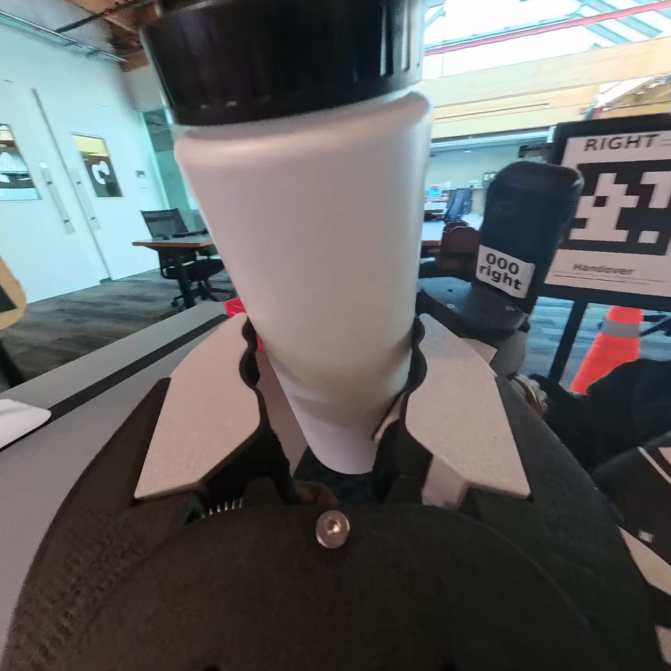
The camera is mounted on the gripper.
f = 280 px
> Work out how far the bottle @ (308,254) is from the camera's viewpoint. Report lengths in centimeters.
6.9cm
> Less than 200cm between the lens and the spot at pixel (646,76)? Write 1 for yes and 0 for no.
0
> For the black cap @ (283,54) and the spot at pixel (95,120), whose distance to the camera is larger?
The spot at pixel (95,120)
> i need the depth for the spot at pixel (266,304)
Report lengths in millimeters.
84mm
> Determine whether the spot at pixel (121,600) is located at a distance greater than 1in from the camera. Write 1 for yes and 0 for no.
1
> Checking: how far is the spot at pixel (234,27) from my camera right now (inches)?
1.8in
